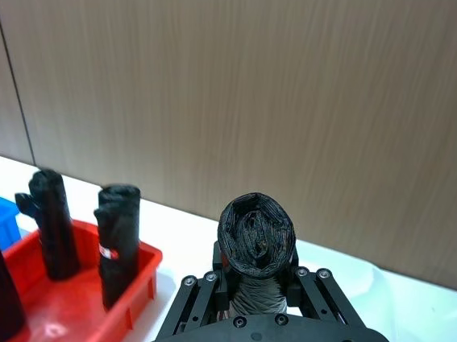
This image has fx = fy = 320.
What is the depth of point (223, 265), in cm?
13.5
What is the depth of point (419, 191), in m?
0.447
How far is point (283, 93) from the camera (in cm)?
44.7
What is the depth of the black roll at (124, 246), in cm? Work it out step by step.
True span ≈ 4.3 cm
Edge pixels: (100, 246), (138, 247)
Apparent span = √((138 − 100)² + (247 − 246)²) = 38 px
Distance = focal length × true span ÷ apparent span = 320 × 4.3 ÷ 38 = 36.2 cm
